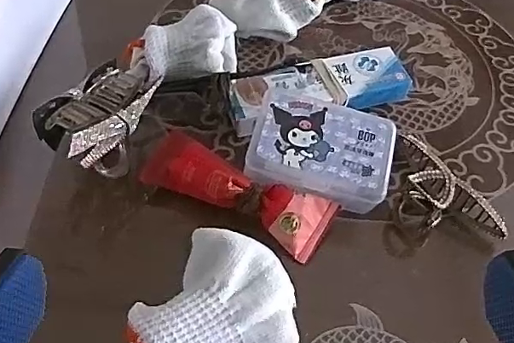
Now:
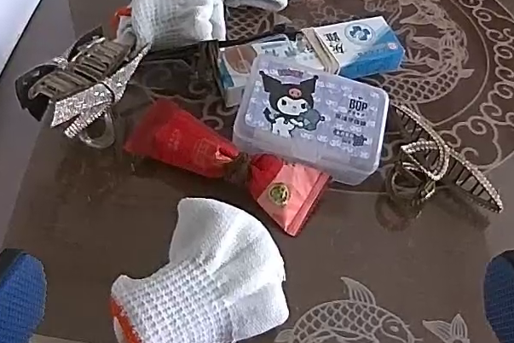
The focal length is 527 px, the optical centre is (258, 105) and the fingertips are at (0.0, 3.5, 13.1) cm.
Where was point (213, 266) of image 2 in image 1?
[227, 295]
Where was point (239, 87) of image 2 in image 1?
[251, 118]
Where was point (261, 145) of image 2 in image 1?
[272, 176]
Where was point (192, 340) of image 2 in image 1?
out of view
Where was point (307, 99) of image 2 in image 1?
[317, 130]
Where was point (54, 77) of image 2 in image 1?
[69, 108]
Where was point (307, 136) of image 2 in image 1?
[317, 167]
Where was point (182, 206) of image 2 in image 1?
[196, 236]
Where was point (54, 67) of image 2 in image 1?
[70, 99]
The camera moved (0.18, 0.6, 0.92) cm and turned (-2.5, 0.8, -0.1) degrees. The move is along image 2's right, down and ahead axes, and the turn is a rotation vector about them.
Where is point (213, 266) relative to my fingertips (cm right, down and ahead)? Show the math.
In image 1: (227, 295)
Lens distortion: small
Corrected for the turn = (227, 295) rotated by (2.5, -0.8, 0.1) degrees = (220, 270)
Disparity in x = 220 − 213 = 7 px, too small to triangulate
Estimated depth ≈ 25.3 cm
Right of the camera ≈ -2.2 cm
Down from the camera ≈ 8.0 cm
From the fingertips = (right, down, depth) − fingertips = (-2.2, 8.0, 25.3) − (0.0, 3.5, 13.1) = (-2.2, 4.5, 12.2) cm
Is that point where the fingertips would close? no
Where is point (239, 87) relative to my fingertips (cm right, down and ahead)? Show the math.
In image 1: (251, 118)
Lens distortion: small
Corrected for the turn = (251, 118) rotated by (2.5, -0.8, 0.1) degrees = (244, 95)
Disparity in y = 95 − 87 = 8 px, too small to triangulate
Estimated depth ≈ 36.6 cm
Right of the camera = (x − centre x) × depth ÷ focal length = (239 − 258) × 36.6 ÷ 527 = -1.3 cm
Down from the camera = (y − centre y) × depth ÷ focal length = (87 − 105) × 36.6 ÷ 527 = -1.3 cm
From the fingertips = (right, down, depth) − fingertips = (-1.3, -1.3, 36.6) − (0.0, 3.5, 13.1) = (-1.3, -4.8, 23.5) cm
Is that point where the fingertips would close? no
